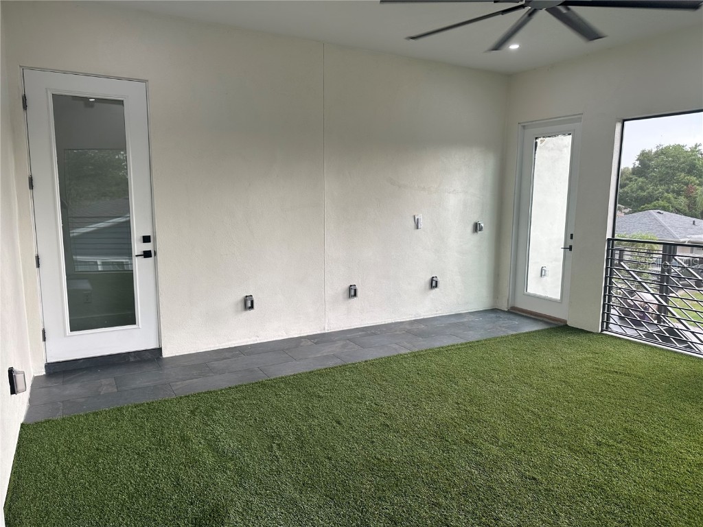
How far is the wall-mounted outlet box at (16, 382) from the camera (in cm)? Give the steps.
Edge pixels: (13, 367), (16, 394)
Real size ≈ 16.5 cm
Apparent size = √((16 − 13)² + (394 − 367)²) = 27 px
Focal length ≈ 490 px
Depth = focal length × real size ÷ apparent size = 490 × 16.5 ÷ 27 = 299.4 cm
